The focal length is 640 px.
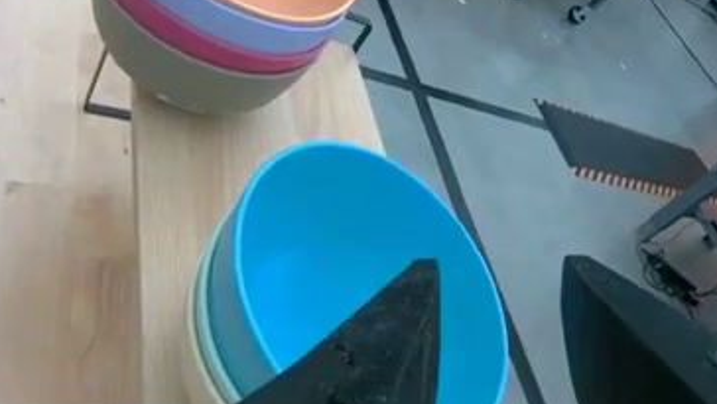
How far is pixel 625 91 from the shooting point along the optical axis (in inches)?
146.90

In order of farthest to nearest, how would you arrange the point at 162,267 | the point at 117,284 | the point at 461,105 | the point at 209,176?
the point at 461,105 → the point at 117,284 → the point at 209,176 → the point at 162,267

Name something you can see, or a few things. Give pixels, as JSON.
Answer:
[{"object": "blue bowl", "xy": [365, 288]}]

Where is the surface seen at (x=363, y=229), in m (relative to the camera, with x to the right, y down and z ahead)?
(0.004, 0.014, 0.339)

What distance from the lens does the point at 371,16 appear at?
2.739m

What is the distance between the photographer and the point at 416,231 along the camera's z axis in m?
0.334

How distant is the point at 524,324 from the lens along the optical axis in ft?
6.646

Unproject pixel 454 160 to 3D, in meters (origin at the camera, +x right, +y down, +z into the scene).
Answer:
(0.366, -0.156, 2.385)

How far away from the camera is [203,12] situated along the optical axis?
1.160 ft

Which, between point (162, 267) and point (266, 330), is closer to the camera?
point (266, 330)

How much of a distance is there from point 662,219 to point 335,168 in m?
2.724

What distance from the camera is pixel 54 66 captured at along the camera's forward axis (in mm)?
613

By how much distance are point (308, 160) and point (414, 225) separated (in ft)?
0.224

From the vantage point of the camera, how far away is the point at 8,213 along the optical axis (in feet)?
1.671

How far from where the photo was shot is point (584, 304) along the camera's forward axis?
0.293 ft

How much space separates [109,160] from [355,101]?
0.220 m

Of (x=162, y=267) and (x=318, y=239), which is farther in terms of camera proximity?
(x=162, y=267)

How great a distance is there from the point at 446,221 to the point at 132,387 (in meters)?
0.279
